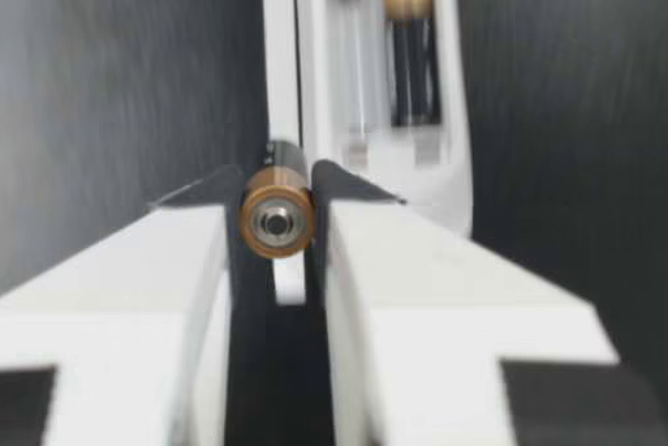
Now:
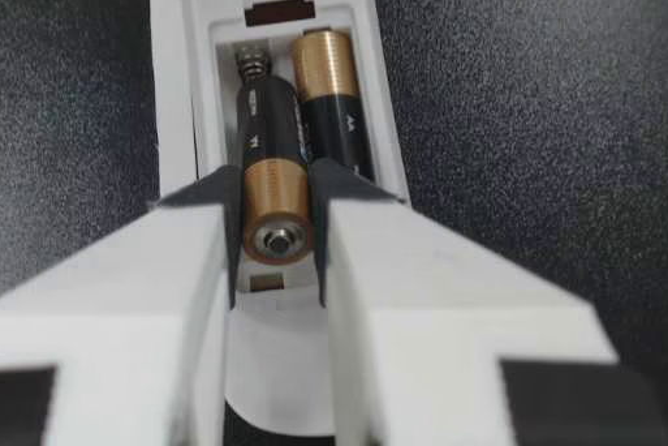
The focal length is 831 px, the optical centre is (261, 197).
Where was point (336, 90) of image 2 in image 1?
[415, 9]
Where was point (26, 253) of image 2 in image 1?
[161, 122]
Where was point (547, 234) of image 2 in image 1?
[564, 129]
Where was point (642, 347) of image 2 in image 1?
[624, 218]
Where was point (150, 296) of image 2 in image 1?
on the gripper
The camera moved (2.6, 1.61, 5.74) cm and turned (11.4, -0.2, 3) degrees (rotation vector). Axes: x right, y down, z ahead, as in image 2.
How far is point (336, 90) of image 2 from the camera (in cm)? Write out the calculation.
Same point in image 1: (415, 9)
Lens distortion: small
With the camera's turn undone = (415, 9) rotated by (-11.4, 0.2, -3) degrees = (409, 170)
Disparity in y = 170 - 90 = 80 px
Pixels from centre = 170 - 197 = -27 px
Depth = (focal length * move down - pixels from centre * move ahead) / disparity = (831 * 1.61 - (-27) * 5.74) / 80 = (1337.91 - (-154.98)) / 80 = 1492.89 / 80 = 18.7 cm
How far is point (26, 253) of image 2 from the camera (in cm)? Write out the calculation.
Same point in image 1: (161, 122)
Lens distortion: small
With the camera's turn undone = (161, 122) rotated by (-11.4, 0.2, -3) degrees = (164, 293)
Disparity in x = 164 - 26 = 138 px
Pixels from centre = 164 - 261 = -97 px
Depth = (focal length * move right - pixels from centre * move ahead) / disparity = (831 * 2.6 - (-97) * 5.74) / 138 = (2160.6 - (-556.78)) / 138 = 2717.38 / 138 = 19.7 cm
